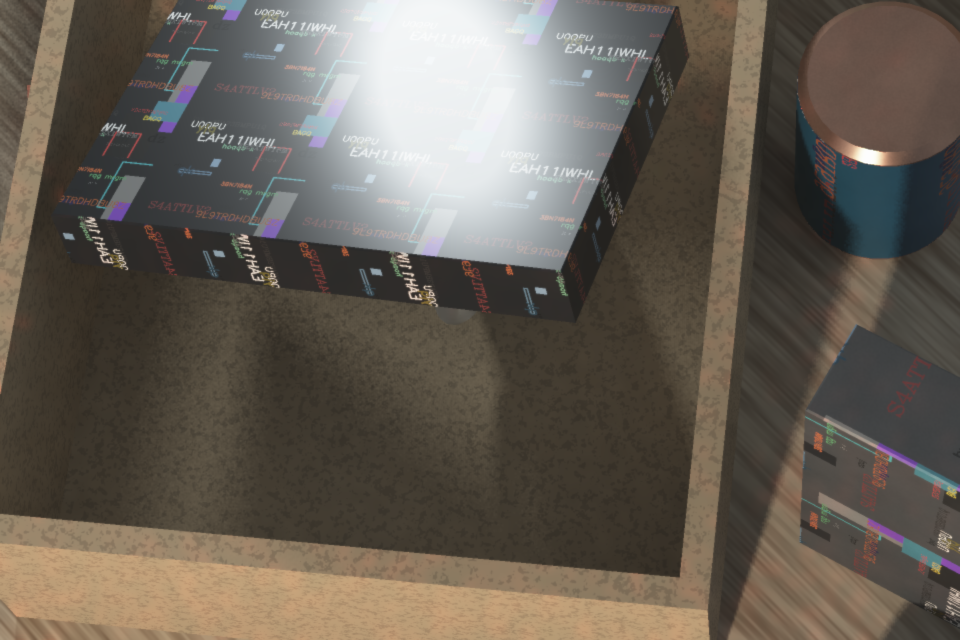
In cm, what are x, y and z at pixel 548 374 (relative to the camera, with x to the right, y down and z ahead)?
(3.0, 2.4, 126.4)

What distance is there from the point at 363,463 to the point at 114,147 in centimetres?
18.0

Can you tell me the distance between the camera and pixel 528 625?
1155mm

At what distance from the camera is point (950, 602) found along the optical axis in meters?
1.18

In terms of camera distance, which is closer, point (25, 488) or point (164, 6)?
point (25, 488)

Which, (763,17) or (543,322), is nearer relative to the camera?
(763,17)

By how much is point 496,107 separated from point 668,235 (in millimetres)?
156

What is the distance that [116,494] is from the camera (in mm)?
1262

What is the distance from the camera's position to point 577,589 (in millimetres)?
1107

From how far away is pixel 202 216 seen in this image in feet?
3.76

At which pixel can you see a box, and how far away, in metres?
(381, 148), 1.152 metres

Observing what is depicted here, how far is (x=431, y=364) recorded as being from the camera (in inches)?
50.01

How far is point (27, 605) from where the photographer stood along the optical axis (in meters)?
1.23

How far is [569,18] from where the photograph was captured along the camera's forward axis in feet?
3.88

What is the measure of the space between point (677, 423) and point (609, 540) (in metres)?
0.06

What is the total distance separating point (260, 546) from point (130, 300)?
0.21 metres

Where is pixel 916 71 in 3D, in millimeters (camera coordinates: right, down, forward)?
(178, -101, 1182)
